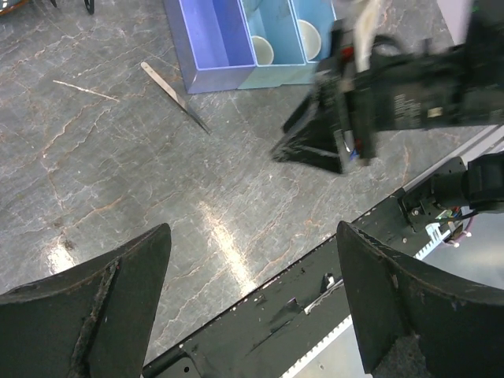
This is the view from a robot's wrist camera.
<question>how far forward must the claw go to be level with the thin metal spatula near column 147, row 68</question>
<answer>28.5 cm.</answer>
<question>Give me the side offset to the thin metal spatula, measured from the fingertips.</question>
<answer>13.5 cm left.</answer>
